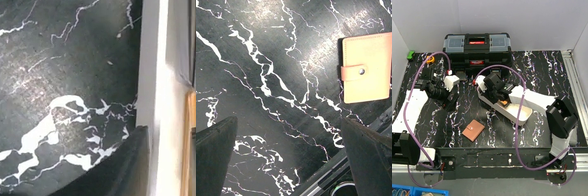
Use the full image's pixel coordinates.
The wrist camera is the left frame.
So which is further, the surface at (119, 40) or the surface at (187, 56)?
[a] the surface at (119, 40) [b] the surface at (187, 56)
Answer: a
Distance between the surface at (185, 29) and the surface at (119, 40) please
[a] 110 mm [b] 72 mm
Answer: b
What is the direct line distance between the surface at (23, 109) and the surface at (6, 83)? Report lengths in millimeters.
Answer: 19 mm
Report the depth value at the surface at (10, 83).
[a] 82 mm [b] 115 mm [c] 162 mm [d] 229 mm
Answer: d
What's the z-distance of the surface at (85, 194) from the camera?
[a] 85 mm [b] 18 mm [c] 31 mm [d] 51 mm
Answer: a
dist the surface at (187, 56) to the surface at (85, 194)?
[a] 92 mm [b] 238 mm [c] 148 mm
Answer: a
